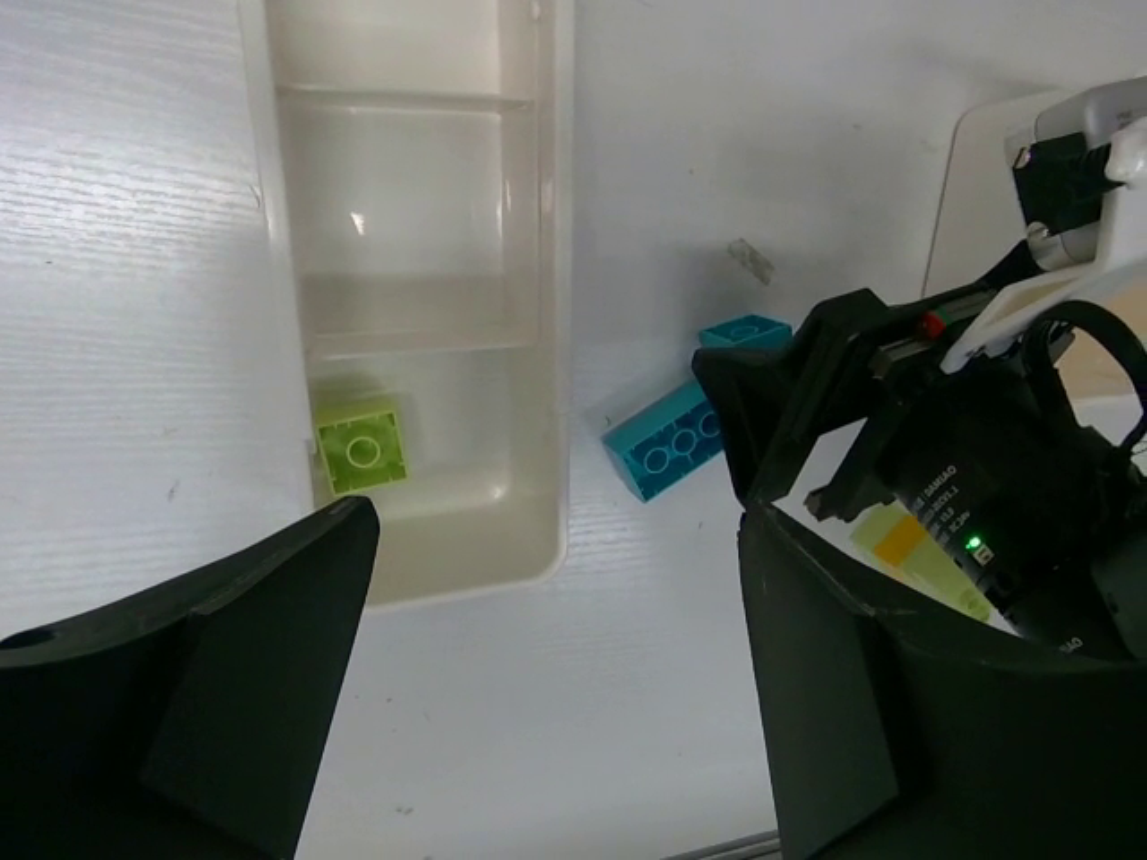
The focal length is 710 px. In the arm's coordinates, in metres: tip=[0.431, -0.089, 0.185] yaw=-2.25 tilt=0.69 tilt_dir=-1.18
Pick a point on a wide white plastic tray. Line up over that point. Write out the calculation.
Wide white plastic tray: pixel (413, 117)
Going straight down, the gripper lands at: (415, 369)
Gap right in the picture ≈ 0.004 m
Gap up in the picture ≈ 0.098 m
Picture right, in the arm's axes = (cos(yaw), sin(yaw)) = (cos(-2.25), sin(-2.25)) = (-0.628, -0.778)
Picture up, in the arm's axes = (-sin(yaw), cos(yaw)) = (0.778, -0.628)
Move = gap right * picture right + gap up * picture up = 0.004 * (-0.628, -0.778) + 0.098 * (0.778, -0.628) = (0.074, -0.065) m
New position = tip + move = (0.431, -0.089) + (0.074, -0.065) = (0.505, -0.154) m
Distance to move = sqrt(0.074^2 + (-0.065)^2) = 0.098 m
Lined up before moving (within 0.02 m)? 0.098 >= 0.02, so no
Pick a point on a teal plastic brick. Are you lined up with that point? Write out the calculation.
Teal plastic brick: pixel (671, 438)
Going straight down, the gripper lands at: (415, 369)
Gap right in the picture ≈ 0.115 m
Gap up in the picture ≈ -0.037 m
Picture right, in the arm's axes = (cos(yaw), sin(yaw)) = (cos(-2.25), sin(-2.25)) = (-0.628, -0.778)
Picture up, in the arm's axes = (-sin(yaw), cos(yaw)) = (0.778, -0.628)
Move = gap right * picture right + gap up * picture up = 0.115 * (-0.628, -0.778) + (-0.037) * (0.778, -0.628) = (-0.101, -0.066) m
New position = tip + move = (0.431, -0.089) + (-0.101, -0.066) = (0.330, -0.155) m
Distance to move = sqrt((-0.101)^2 + (-0.066)^2) = 0.121 m
Lined up (within 0.02 m)? 0.121 >= 0.02, so no
